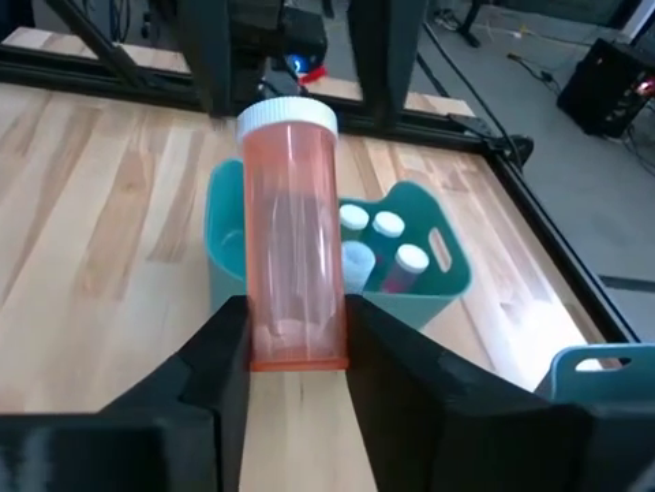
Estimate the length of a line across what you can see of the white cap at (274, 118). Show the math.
Actual span: about 2.5 cm
Edge pixels: (238, 120), (335, 115)
Span in pixels = sqrt((335 - 238)^2 + (120 - 115)^2) = 97 px
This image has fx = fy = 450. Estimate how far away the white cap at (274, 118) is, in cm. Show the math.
Distance from the camera = focal length * actual span / span in pixels = 450 * 2.5 / 97 = 11.6 cm
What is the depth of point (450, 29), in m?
3.869
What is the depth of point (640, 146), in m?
2.723
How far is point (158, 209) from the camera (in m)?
0.439
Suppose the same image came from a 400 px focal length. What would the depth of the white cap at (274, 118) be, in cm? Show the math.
Distance from the camera = focal length * actual span / span in pixels = 400 * 2.5 / 97 = 10.3 cm
